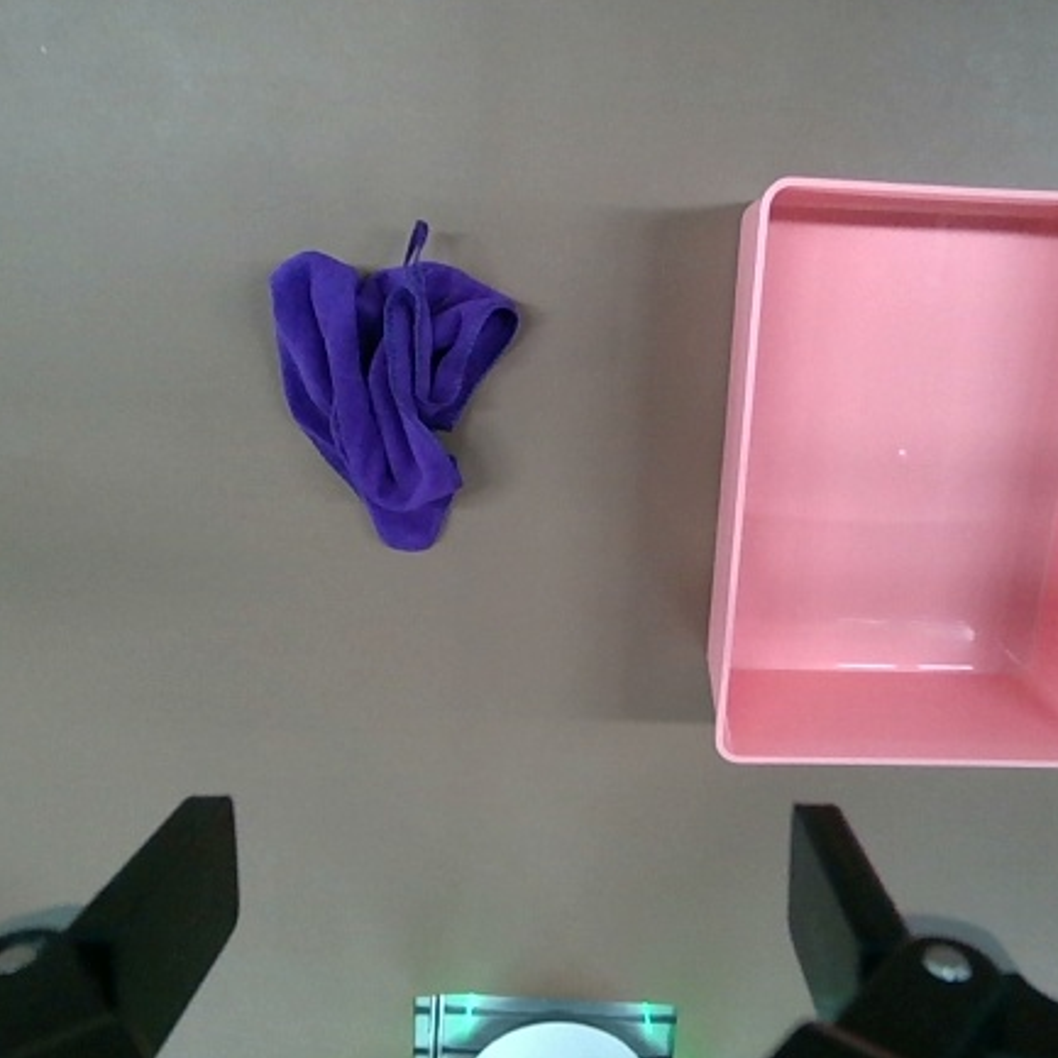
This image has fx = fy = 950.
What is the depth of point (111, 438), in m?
0.584
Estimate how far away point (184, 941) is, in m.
0.131
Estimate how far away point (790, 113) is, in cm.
54.2
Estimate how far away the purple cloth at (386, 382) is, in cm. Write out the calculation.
Physical span ≈ 14.6 cm
Edge pixels: (311, 437), (505, 297)
Span in the image = √((505 − 311)² + (437 − 297)²) = 239 px
Depth = focal length × physical span ÷ span in the image = 950 × 14.6 ÷ 239 = 58.0 cm
